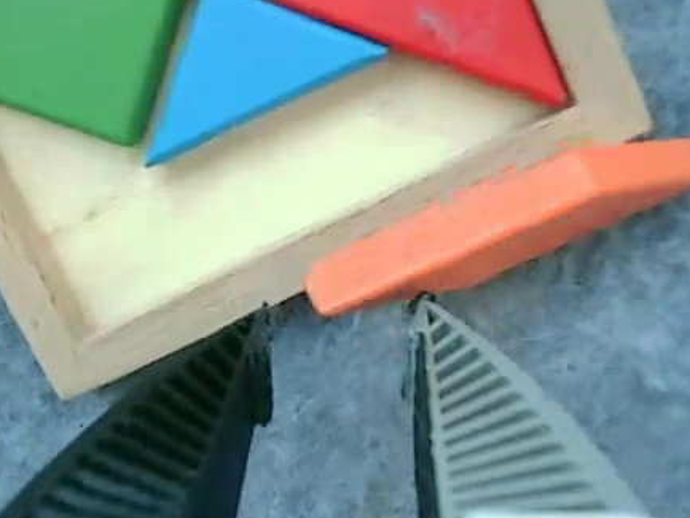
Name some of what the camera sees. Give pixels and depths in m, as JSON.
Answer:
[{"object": "blue triangle", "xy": [241, 64], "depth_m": 0.125}, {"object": "tray", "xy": [2, 259], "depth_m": 0.137}, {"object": "bare strip", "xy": [235, 200], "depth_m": 0.137}, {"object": "green square", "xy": [66, 18], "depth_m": 0.124}]

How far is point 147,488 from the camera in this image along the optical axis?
8.8cm

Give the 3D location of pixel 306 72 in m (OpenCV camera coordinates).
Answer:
(-0.007, -0.033, 0.125)

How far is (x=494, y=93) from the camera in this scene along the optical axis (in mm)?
128

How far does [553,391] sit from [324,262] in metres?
0.054

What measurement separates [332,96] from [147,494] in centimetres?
7.6

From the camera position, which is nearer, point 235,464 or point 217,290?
point 235,464

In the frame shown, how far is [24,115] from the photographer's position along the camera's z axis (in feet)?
0.442

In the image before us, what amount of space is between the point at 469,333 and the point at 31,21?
0.094 metres

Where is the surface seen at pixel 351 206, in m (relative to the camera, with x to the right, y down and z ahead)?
(0.001, -0.010, 0.135)

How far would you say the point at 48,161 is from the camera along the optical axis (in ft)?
0.449

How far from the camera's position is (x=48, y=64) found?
0.415ft

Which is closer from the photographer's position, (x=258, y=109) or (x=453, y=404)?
(x=453, y=404)

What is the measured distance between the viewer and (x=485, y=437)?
95 millimetres

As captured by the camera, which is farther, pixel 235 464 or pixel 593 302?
pixel 593 302

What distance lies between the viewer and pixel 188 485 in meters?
0.089

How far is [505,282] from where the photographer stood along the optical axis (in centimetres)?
14.1
